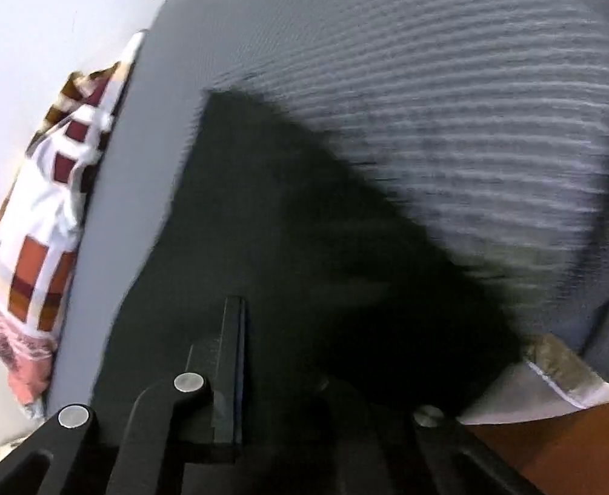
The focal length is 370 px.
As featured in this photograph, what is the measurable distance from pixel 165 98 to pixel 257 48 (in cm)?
15.8

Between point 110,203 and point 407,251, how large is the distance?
398mm

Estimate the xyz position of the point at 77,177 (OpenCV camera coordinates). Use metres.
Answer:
(-0.343, -0.102, 0.481)

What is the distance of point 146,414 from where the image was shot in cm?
6.7

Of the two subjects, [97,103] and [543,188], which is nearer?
[543,188]

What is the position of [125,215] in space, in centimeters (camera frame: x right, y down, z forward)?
(-17.9, -3.0, 34.2)

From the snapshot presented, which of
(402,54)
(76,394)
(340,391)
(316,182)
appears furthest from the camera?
(76,394)

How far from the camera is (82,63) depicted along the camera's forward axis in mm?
510

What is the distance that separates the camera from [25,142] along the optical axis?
52.6 cm

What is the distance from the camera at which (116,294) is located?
331 mm

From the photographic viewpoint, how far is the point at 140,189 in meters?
0.319

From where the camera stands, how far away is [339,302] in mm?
123

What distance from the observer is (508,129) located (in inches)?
3.63

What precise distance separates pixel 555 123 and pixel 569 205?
0.023 meters

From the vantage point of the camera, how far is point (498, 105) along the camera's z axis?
0.310 ft

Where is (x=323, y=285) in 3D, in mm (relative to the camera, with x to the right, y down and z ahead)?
(7, 13, 129)

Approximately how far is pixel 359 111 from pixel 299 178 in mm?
36

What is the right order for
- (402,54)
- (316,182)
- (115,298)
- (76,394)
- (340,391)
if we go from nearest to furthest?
(340,391)
(402,54)
(316,182)
(115,298)
(76,394)

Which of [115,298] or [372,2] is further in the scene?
[115,298]

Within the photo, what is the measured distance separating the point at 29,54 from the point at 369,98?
0.648 m

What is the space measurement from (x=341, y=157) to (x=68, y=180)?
0.511 m

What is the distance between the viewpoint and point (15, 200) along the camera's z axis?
0.488 metres
